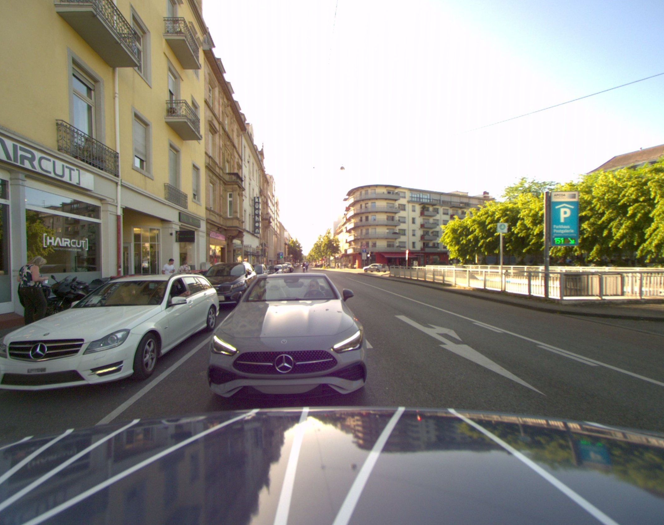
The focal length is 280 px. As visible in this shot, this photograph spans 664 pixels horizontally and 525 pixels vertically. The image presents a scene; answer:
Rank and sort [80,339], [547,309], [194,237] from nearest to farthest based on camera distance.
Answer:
[80,339], [547,309], [194,237]

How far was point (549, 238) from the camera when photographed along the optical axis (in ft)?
36.2

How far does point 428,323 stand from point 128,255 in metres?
13.2

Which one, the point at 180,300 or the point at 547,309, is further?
the point at 547,309

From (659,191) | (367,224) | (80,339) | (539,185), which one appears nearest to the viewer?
(80,339)

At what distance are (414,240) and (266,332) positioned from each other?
219ft

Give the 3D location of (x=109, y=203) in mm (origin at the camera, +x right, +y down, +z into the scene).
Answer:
(-7696, -2024, 9057)

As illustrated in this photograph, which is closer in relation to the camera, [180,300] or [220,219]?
[180,300]

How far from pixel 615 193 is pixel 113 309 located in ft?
89.6

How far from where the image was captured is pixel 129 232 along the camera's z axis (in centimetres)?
1249

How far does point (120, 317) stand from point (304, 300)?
3020 mm

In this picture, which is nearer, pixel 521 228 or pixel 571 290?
pixel 571 290

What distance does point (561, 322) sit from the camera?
8592 millimetres

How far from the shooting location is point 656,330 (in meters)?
7.63

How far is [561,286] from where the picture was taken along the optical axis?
10.2 meters

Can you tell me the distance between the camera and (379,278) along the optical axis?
29.4m

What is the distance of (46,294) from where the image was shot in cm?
581

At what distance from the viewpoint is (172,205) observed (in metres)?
13.5

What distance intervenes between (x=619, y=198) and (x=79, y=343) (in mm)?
28082

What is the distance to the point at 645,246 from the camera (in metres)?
17.5

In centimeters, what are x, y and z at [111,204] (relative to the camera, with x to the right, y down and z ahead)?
(-771, -201, 918)

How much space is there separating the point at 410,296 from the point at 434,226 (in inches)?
2311

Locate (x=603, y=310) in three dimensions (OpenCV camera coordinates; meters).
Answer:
(8.38, 1.52, 9.64)
